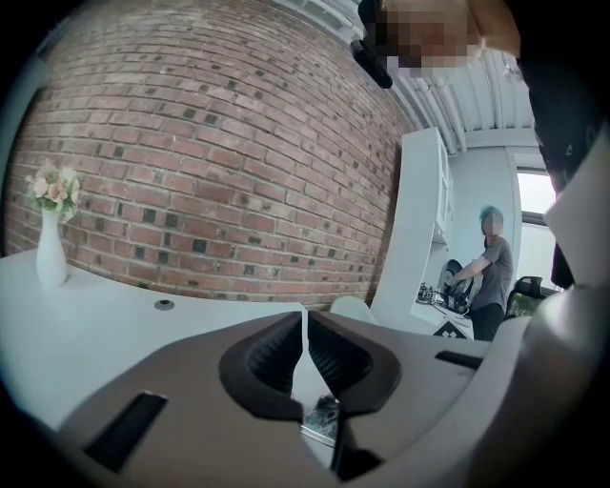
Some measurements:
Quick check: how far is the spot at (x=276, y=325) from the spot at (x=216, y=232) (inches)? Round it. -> 18
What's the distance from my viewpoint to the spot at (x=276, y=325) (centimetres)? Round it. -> 8
